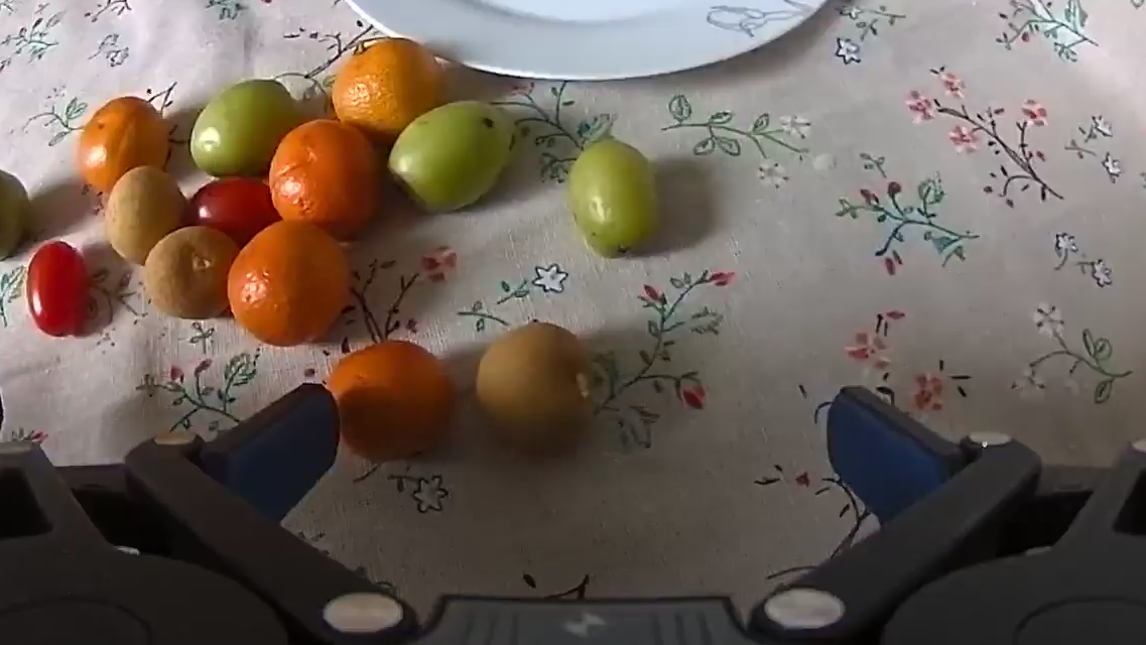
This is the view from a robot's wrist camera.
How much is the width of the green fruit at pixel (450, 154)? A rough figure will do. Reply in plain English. Approximately 0.03 metres.
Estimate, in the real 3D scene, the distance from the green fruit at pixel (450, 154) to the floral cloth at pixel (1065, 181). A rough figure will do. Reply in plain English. The distance is about 0.19 metres.
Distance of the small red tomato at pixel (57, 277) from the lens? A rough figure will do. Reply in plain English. Approximately 0.18 metres.
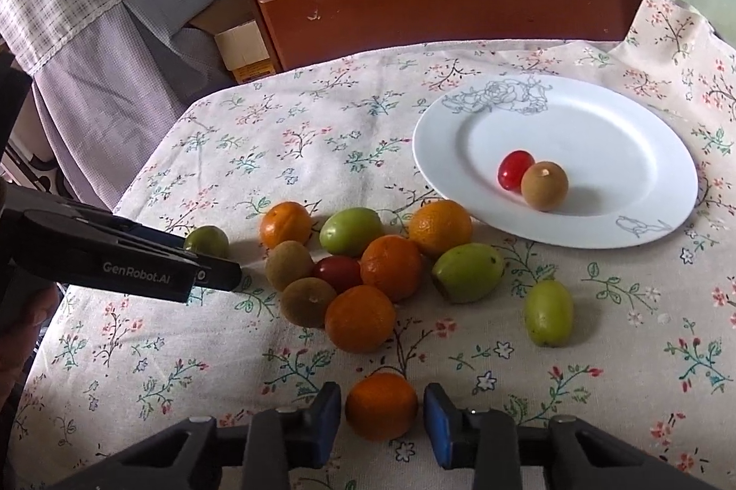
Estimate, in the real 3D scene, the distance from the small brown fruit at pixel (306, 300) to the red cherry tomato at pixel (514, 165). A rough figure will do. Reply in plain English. The distance is about 0.14 metres.
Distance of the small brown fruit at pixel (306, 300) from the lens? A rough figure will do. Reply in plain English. Approximately 0.19 metres.
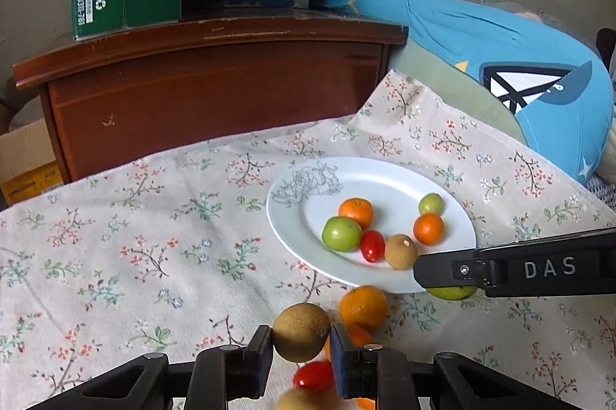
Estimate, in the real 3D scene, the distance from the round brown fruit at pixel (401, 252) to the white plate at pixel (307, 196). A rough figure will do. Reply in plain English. The distance is about 0.12 metres.
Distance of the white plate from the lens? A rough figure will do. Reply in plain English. Approximately 0.34 metres.
